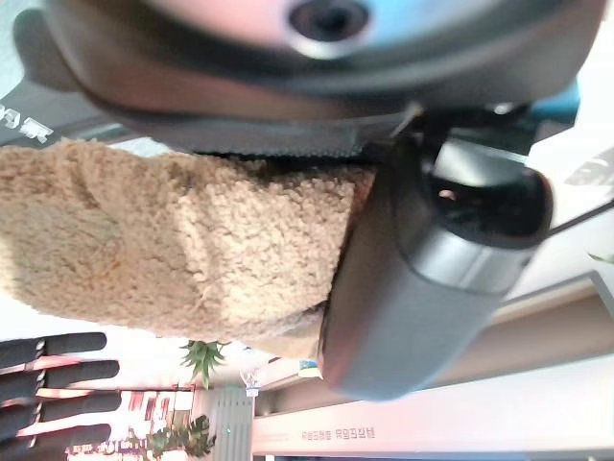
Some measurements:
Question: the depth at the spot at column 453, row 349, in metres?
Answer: Around 0.079 m.

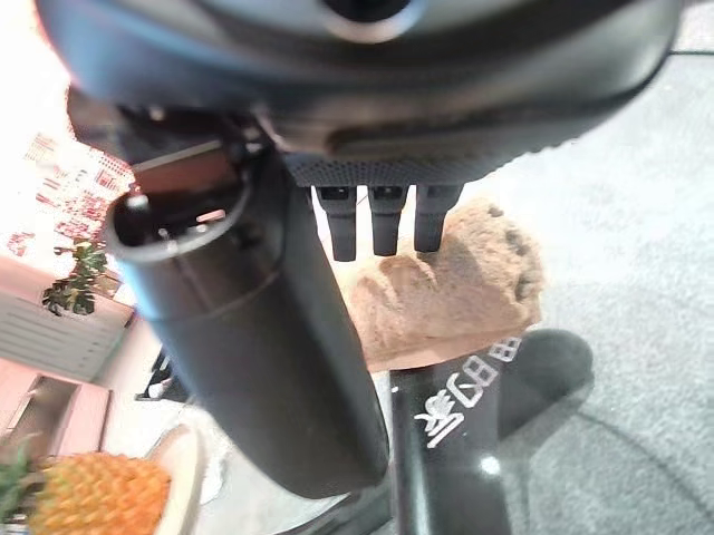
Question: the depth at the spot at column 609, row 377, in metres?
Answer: Around 0.437 m.

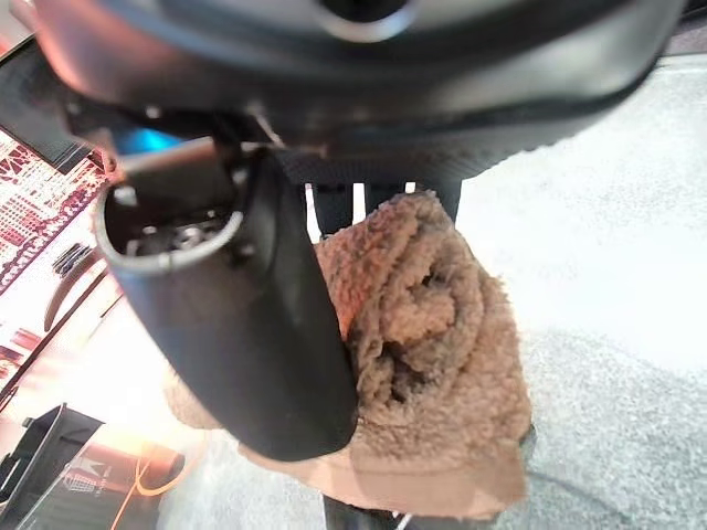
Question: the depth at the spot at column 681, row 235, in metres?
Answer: Around 0.472 m.

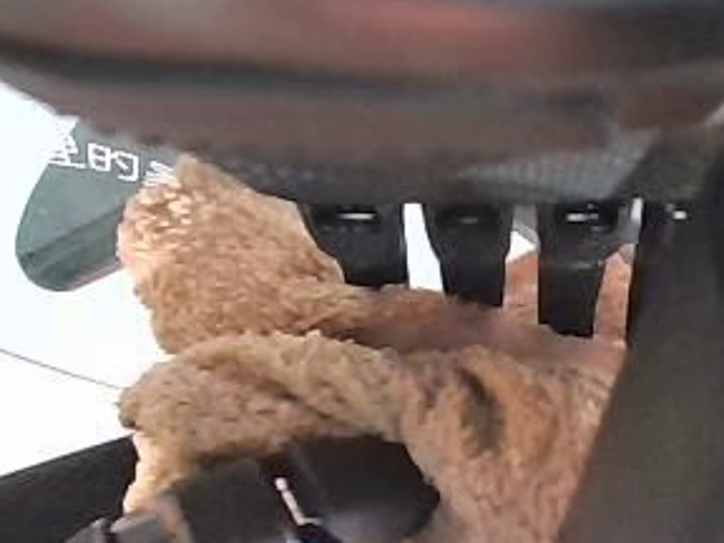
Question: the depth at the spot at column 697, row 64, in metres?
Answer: Around 0.062 m.

